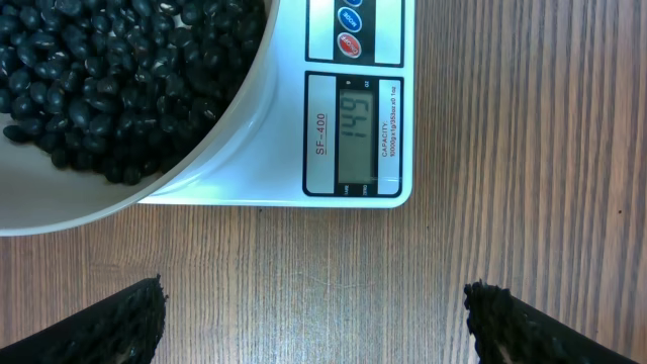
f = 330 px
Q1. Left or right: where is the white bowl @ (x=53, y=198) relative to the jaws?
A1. Pretty sure it's left.

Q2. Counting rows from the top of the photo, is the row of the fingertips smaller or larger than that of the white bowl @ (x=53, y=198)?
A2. The row number is larger for the fingertips.

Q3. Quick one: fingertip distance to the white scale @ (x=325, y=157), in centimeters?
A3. Close to 10 centimeters.

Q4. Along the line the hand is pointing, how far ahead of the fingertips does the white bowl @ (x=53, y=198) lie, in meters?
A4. About 0.04 meters.

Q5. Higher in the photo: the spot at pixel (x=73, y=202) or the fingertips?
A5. In the photo, the spot at pixel (x=73, y=202) appears higher than the fingertips.

